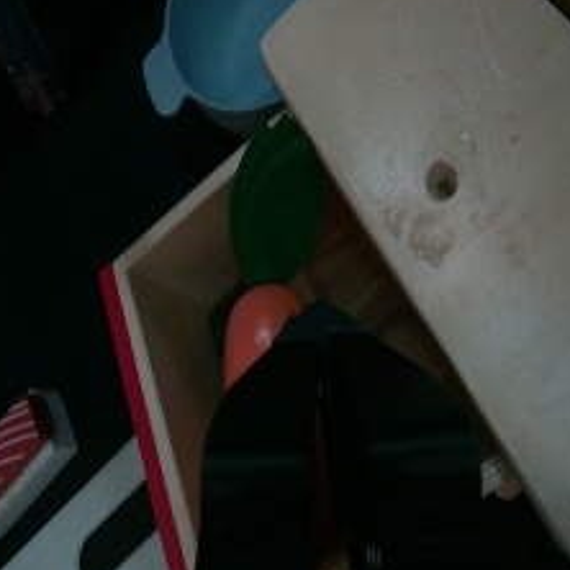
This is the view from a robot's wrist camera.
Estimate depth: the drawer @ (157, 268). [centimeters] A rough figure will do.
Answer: 17 cm.
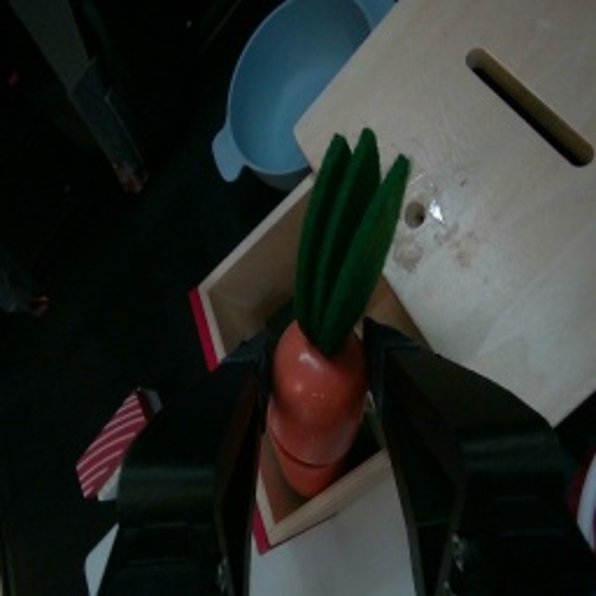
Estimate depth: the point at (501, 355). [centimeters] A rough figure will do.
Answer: 13 cm.
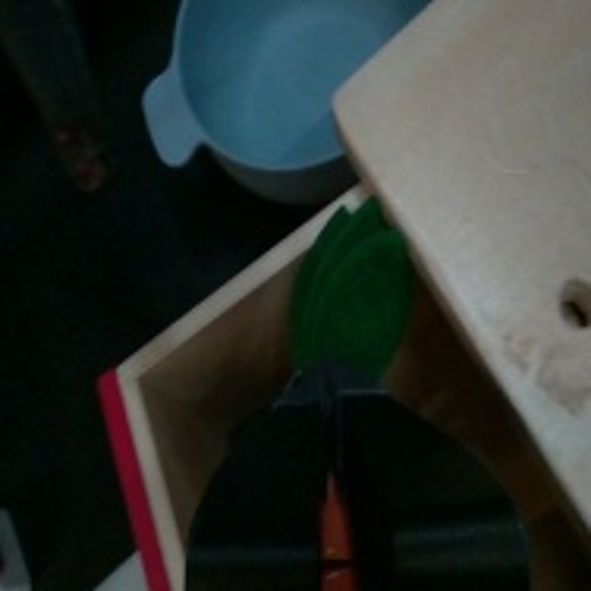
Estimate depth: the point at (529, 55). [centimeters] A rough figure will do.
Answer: 13 cm.
